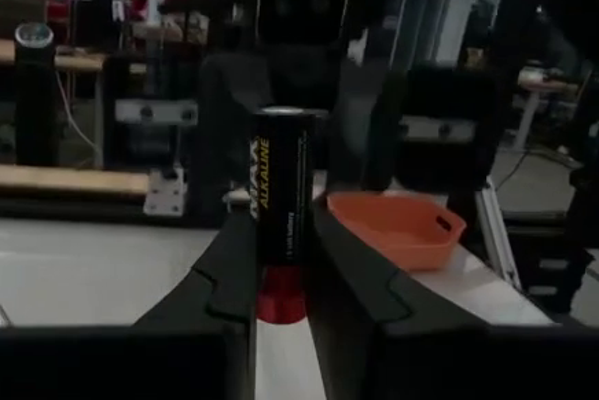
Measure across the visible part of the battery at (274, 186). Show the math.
True span ≈ 1.3 cm
Edges: (250, 186), (311, 186)
Span in the image = 311 − 250 = 61 px
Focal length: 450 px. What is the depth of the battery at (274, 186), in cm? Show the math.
Depth = focal length × true span / span in the image = 450 × 1.3 / 61 = 9.6 cm
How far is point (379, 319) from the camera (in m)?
0.060
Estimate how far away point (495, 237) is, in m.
0.569
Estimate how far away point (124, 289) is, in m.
0.448
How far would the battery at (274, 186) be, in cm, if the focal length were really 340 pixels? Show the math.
Depth = focal length × true span / span in the image = 340 × 1.3 / 61 = 7.2 cm
